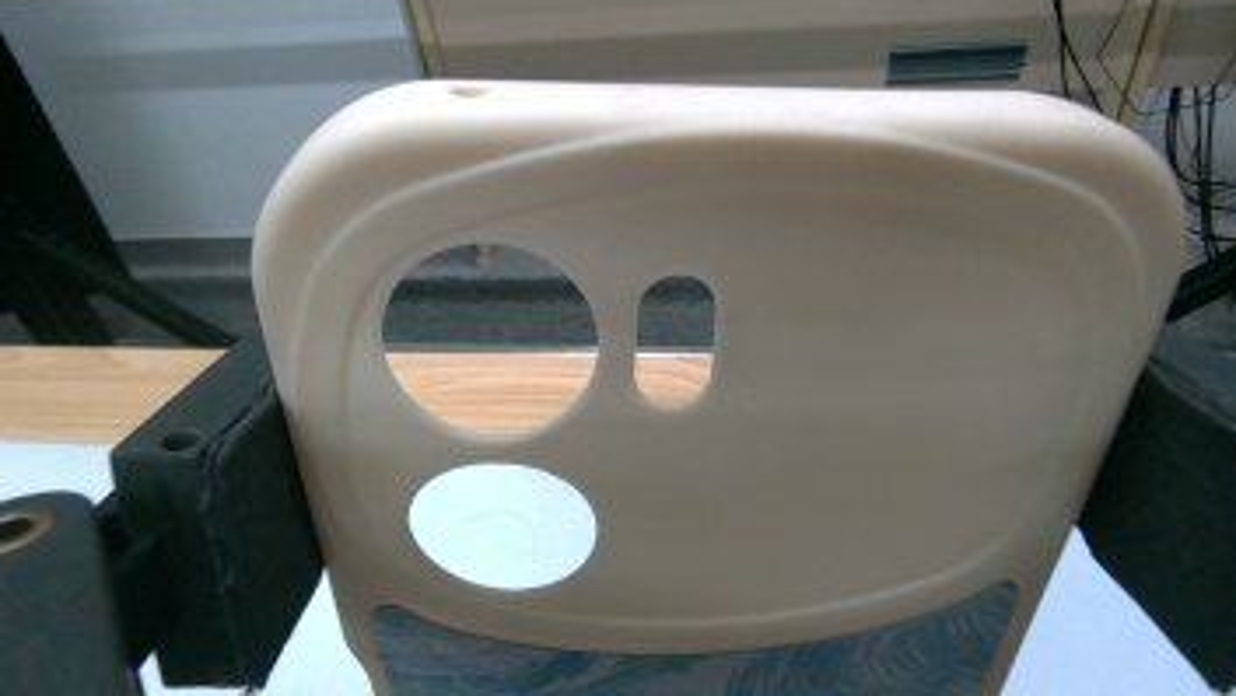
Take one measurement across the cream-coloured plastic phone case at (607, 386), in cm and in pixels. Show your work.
True size ≈ 8.0 cm
Edges: (278, 386), (1129, 386)
Size in the image = 1129 - 278 = 851 px
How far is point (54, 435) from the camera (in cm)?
41.8
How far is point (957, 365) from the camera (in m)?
0.07
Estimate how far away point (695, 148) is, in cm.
6.1
